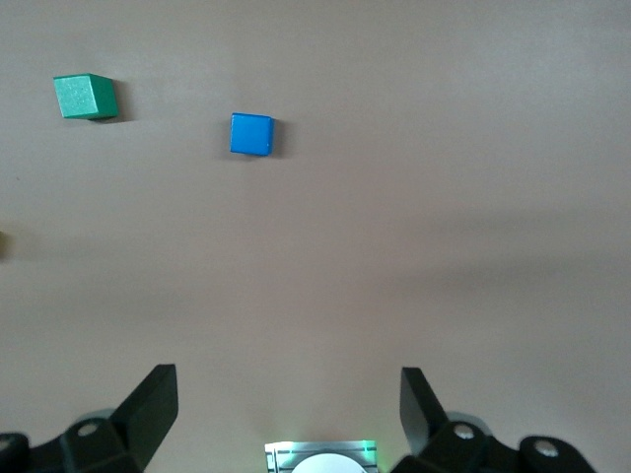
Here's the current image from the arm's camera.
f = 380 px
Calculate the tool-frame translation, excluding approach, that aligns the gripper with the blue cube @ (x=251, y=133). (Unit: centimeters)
left: 7.0 cm / up: 15.5 cm
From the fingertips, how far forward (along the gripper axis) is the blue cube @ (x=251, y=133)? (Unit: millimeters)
344 mm
